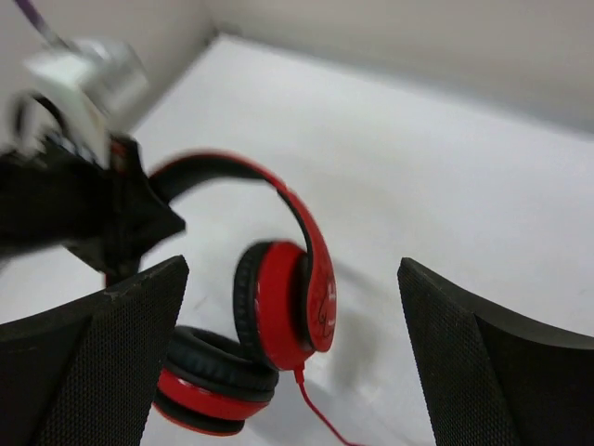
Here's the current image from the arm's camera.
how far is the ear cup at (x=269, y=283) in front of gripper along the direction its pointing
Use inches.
That'd be 1.5 in.
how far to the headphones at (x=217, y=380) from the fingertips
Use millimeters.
Close to 133 mm.
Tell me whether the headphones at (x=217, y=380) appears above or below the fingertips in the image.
The headphones at (x=217, y=380) appears below the fingertips in the image.
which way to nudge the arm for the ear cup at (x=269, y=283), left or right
Pretty sure it's left.
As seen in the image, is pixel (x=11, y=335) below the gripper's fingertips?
Yes.
